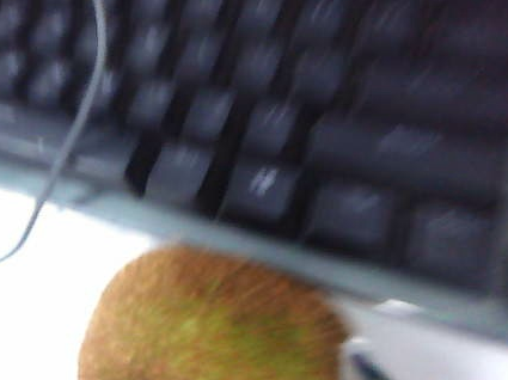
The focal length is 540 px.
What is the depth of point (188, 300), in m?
0.132
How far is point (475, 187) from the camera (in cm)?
13.6
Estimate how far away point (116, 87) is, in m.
0.173
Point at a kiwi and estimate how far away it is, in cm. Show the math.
Location: (210, 349)
Opposite edges: (83, 341), (344, 341)
Span in the image = 344 - 83 = 261 px
Real span ≈ 6.4 cm
Distance = focal length * real span / span in the image = 540 * 6.4 / 261 = 13.2 cm
